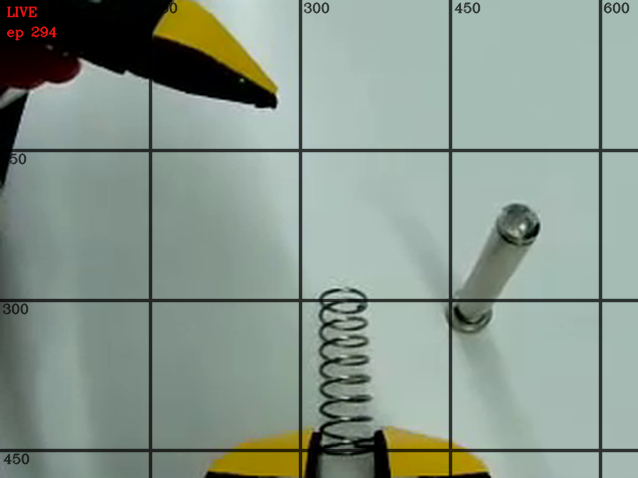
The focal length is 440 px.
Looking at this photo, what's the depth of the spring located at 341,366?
Looking through the camera, the spring located at 341,366 is about 14 centimetres away.

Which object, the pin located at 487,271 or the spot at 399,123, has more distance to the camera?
Given the pin located at 487,271 and the spot at 399,123, the farther one from the lens is the spot at 399,123.

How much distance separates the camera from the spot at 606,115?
The scene depth at the spot at 606,115 is 21 centimetres.

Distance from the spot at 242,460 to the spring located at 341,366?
Between the spring located at 341,366 and the spot at 242,460, the distance is 6 centimetres.

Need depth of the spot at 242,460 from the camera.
The estimated depth of the spot at 242,460 from the camera is 9 centimetres.

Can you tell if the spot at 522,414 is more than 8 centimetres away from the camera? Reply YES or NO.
YES

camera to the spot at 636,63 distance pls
In camera coordinates, the spot at 636,63 has a depth of 24 centimetres.

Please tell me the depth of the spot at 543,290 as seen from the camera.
The spot at 543,290 sits 15 centimetres from the camera.

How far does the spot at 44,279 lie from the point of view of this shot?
The spot at 44,279 sits 17 centimetres from the camera.

